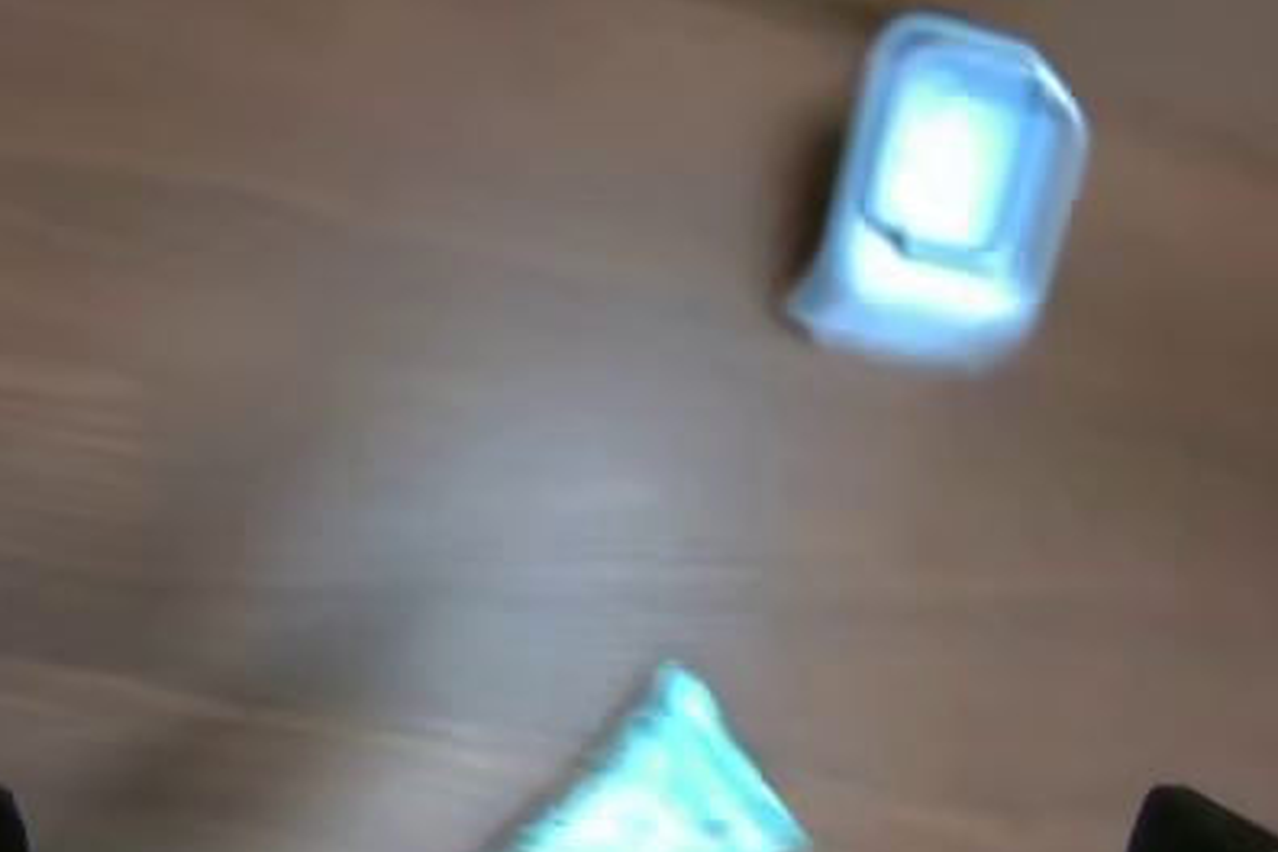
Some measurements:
**Question:** If the arm slides the packet located at column 634, row 840 to the right in the image, does that move it toward or away from the scanner located at column 940, row 188?
**Answer:** Toward.

**Question:** If the wrist camera were aimed at the scanner located at column 940, row 188, which way should it pan to aim at the packet located at column 634, row 840, right or left?
**Answer:** Left.

